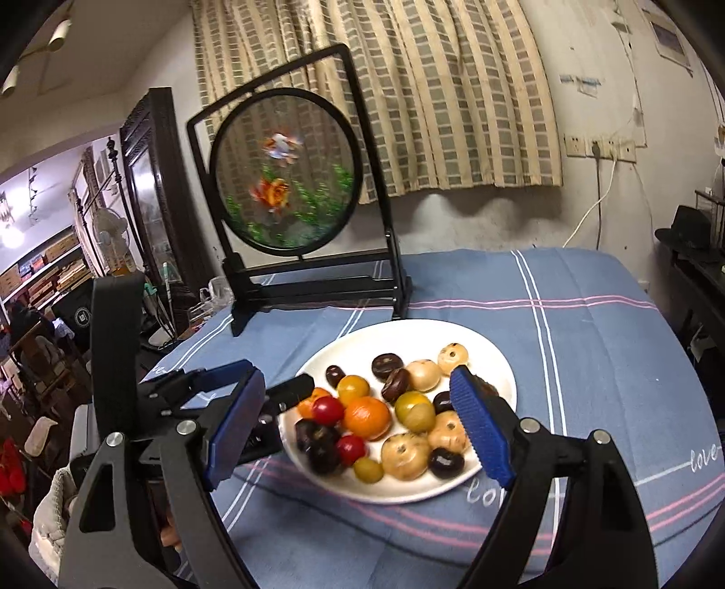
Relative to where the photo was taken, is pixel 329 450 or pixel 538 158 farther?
pixel 538 158

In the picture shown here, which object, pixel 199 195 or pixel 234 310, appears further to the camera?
pixel 199 195

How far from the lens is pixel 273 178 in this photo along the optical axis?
1.402ft

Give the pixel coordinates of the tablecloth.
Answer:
(589, 344)

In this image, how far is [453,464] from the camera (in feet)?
0.601

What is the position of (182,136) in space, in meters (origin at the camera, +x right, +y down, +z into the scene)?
(-1.031, -0.931, 1.189)

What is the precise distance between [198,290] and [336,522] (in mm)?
1605

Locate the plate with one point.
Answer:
(493, 357)

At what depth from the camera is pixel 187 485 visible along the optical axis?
4.7 cm

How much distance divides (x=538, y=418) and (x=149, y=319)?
10.144 ft

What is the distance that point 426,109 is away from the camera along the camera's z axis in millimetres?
753

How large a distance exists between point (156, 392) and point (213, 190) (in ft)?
1.465

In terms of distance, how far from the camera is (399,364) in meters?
0.327

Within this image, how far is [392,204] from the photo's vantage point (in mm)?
1050

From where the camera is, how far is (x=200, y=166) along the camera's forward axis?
446mm

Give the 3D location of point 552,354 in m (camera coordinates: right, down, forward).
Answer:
(0.234, 0.071, 0.273)

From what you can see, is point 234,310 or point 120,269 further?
point 120,269

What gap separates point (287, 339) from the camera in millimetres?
469

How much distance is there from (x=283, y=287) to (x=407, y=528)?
468 millimetres
